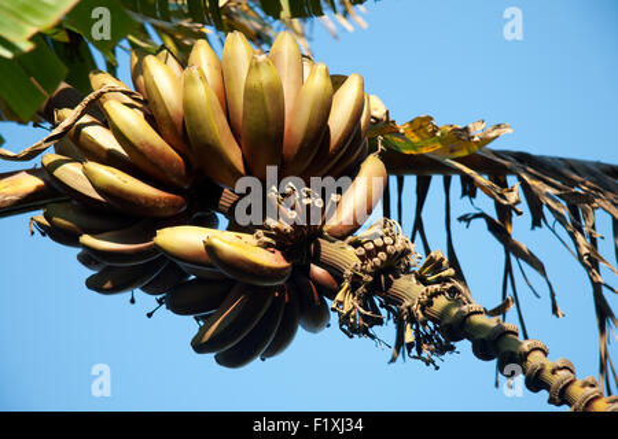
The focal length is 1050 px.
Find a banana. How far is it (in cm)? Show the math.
Location: (262, 117)
Endpoints: (261, 179), (262, 55)
Size in the image = √((262 - 261)² + (179 - 55)²) = 124 px
Physical size ≈ 14.0 cm
Distance = focal length · physical size / size in the image = 1050 · 14.0 / 124 = 118.5 cm
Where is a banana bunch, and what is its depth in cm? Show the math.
Location: (201, 152)
Endpoints: (85, 281), (360, 78)
Size in the image = √((360 - 85)² + (281 - 78)²) = 342 px
Physical size ≈ 40.1 cm
Distance = focal length · physical size / size in the image = 1050 · 40.1 / 342 = 123.1 cm
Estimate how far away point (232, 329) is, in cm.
122.0
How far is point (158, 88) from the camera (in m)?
1.23
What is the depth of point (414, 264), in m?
1.15
